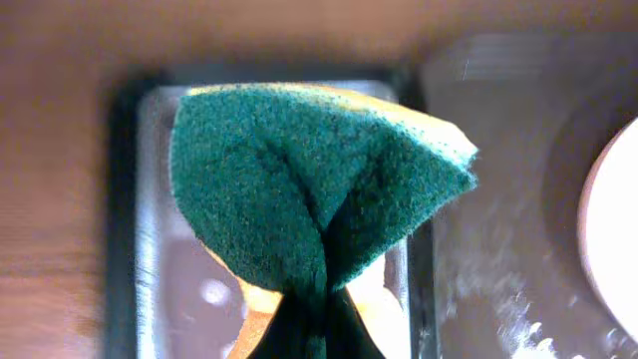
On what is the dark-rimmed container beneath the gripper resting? A brown surface
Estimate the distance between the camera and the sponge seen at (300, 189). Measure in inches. 3.4 inches.
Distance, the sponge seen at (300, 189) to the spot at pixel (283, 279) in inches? I get 1.0 inches.
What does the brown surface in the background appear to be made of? Wood
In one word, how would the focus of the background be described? Blurry
